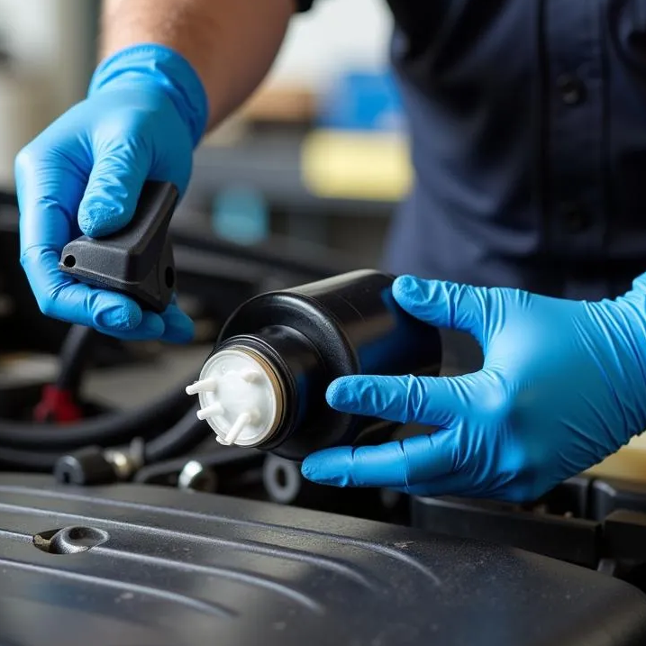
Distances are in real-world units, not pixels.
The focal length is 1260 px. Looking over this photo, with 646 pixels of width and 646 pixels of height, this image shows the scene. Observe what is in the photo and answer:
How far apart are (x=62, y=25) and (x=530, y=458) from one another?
3.90 metres

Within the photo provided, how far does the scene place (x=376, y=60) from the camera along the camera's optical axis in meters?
4.08

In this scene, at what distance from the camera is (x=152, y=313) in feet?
2.81

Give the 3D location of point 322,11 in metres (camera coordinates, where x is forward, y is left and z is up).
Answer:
(4.22, 0.00, 1.03)

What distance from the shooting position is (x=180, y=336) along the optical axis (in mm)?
912

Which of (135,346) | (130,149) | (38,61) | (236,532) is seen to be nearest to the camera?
(236,532)

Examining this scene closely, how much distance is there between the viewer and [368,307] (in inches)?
29.3

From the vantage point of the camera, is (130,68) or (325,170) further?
(325,170)

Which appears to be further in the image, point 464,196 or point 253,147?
point 253,147

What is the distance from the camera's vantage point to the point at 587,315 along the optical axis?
82 cm

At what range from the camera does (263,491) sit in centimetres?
90

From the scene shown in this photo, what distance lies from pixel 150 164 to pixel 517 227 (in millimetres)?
521

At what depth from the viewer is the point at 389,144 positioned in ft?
11.4

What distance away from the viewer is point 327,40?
4.21 m

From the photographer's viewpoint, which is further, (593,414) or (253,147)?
(253,147)

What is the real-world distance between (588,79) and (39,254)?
2.05ft

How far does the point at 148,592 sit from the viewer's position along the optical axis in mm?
621

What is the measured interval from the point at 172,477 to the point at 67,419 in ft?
0.70

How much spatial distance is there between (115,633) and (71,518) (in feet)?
0.58

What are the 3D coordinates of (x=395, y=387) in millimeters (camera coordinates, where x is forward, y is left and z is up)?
(721, -41, -37)

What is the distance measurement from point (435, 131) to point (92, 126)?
512mm

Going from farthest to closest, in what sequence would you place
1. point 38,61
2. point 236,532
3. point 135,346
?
point 38,61 > point 135,346 > point 236,532

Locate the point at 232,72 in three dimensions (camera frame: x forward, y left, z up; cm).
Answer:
(121, 9, 24)
